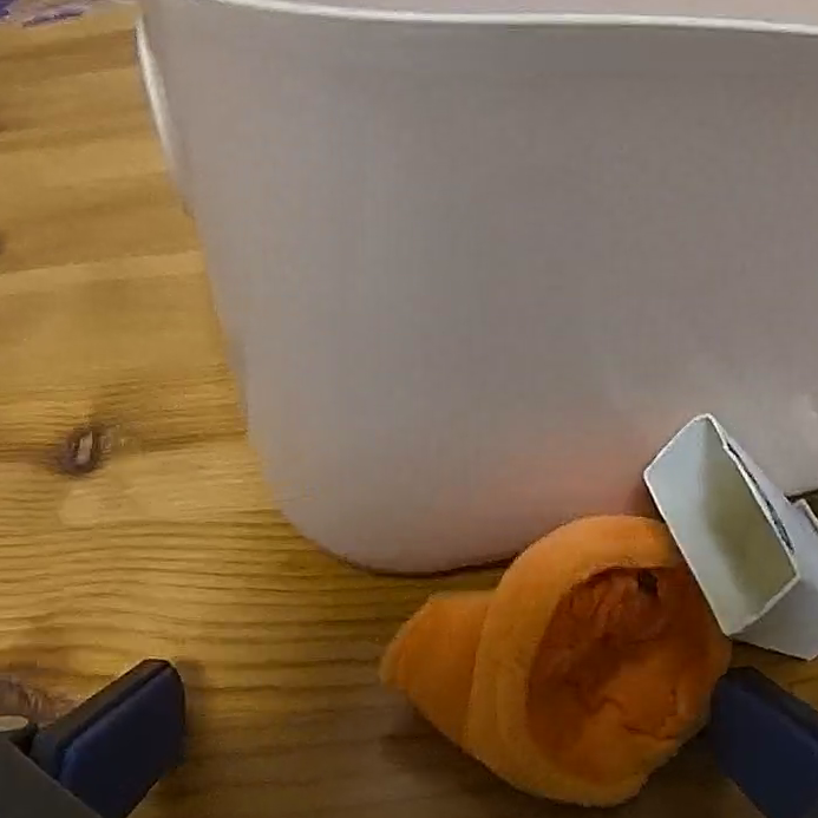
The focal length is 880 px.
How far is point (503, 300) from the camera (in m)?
0.109
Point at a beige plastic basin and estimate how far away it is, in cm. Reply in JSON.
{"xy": [565, 132], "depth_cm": 8.9}
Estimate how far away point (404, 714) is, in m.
0.158
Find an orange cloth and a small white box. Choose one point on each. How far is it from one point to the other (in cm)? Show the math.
Orange cloth: pixel (571, 675), depth ≈ 14.0 cm
Small white box: pixel (761, 564), depth ≈ 12.2 cm
Gap in the image plane ≈ 3.2 cm
Depth gap = 14.0 − 12.2 = 1.8 cm
Distance = √(gap in the image plane² + depth gap²) = √(3.2² + 1.8²) = 3.7 cm
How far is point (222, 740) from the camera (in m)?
0.152
